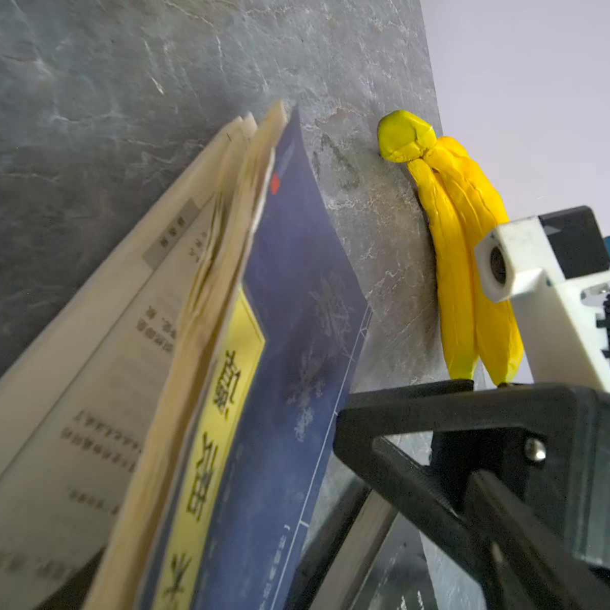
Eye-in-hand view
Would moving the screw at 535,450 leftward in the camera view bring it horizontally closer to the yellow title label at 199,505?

yes

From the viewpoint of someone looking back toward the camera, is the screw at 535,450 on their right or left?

left

